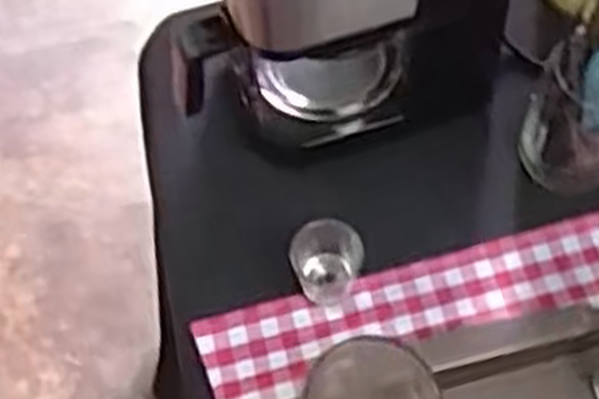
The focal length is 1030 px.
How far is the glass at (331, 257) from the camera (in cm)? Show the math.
Edges: (325, 218), (325, 307)
Actual size ≈ 6.2 cm
Size in the image = 307 − 218 = 89 px
Distance = focal length × actual size ÷ size in the image = 1030 × 6.2 ÷ 89 = 71.8 cm
